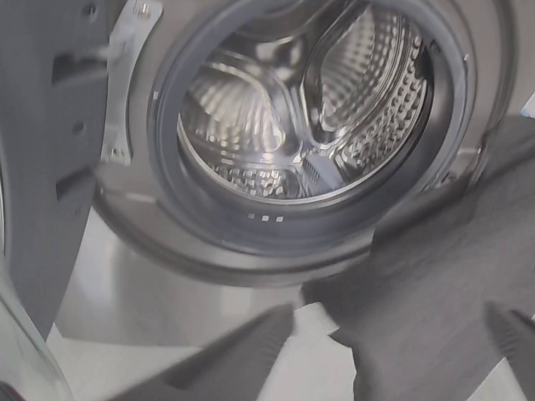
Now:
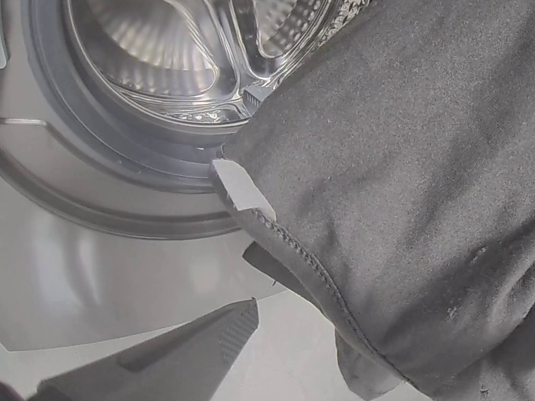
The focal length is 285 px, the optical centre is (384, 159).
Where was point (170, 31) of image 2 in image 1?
[245, 102]
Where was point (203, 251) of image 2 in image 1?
[254, 297]
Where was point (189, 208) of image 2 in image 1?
[251, 266]
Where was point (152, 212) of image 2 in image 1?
[223, 265]
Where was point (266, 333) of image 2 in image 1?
[289, 366]
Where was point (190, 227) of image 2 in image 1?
[249, 279]
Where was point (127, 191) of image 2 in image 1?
[208, 250]
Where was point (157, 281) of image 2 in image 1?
[212, 312]
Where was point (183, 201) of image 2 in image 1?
[249, 260]
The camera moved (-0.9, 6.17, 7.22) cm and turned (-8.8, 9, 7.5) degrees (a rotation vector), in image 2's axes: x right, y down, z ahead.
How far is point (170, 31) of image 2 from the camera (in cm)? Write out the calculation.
Match in image 1: (245, 102)
Lens distortion: too large to triangulate
Depth: about 35.5 cm
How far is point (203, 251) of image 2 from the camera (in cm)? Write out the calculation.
Match in image 1: (254, 297)
Lens distortion: too large to triangulate
Depth: about 28.8 cm
